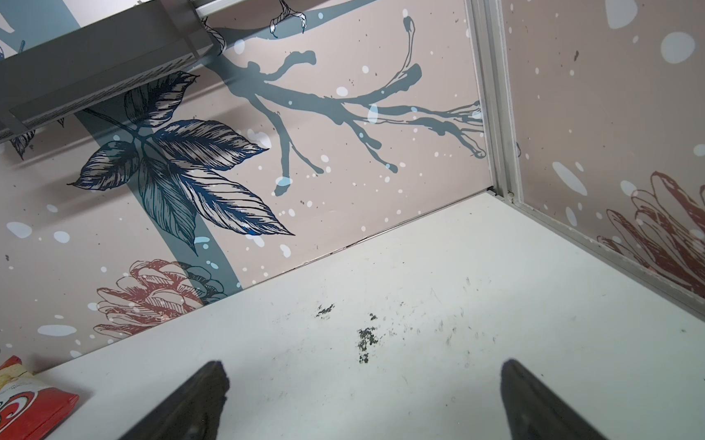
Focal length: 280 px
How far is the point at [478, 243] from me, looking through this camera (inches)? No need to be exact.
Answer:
16 in.
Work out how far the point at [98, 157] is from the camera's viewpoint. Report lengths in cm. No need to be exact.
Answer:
48 cm.
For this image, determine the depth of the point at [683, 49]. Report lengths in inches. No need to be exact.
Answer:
8 in.
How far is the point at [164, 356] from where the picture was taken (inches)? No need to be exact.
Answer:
18 in.
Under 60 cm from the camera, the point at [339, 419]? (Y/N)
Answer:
Y.
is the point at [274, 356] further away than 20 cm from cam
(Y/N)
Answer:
Y.
